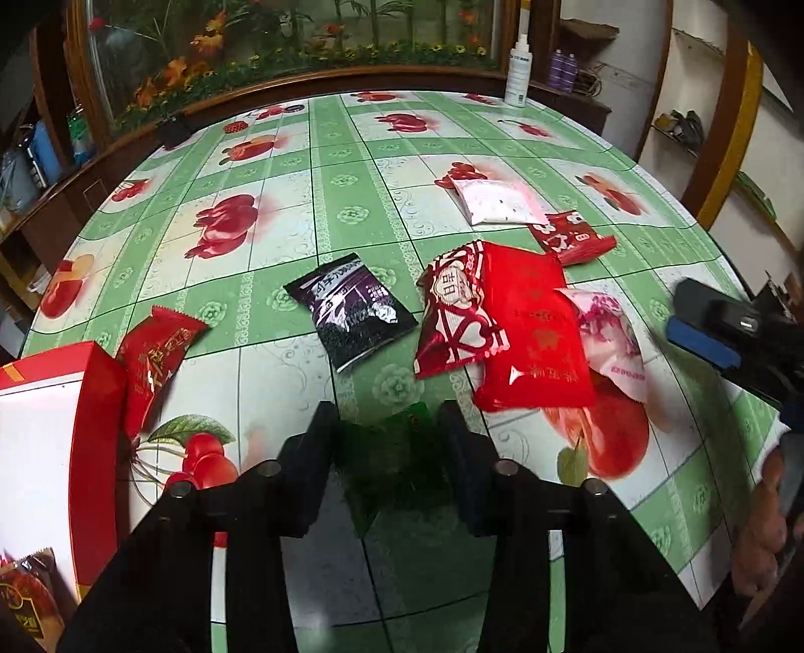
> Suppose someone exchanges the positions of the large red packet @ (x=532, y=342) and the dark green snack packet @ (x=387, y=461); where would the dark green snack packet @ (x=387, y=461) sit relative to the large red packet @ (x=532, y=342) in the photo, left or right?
right
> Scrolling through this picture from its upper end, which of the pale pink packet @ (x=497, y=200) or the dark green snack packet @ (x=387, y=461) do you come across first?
the pale pink packet
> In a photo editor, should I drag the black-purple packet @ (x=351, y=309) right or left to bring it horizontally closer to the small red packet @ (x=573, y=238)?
right
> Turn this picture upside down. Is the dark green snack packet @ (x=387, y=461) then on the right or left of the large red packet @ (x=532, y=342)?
right
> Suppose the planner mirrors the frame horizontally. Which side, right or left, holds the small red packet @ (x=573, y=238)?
left
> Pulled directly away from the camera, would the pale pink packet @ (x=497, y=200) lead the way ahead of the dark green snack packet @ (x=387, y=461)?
yes
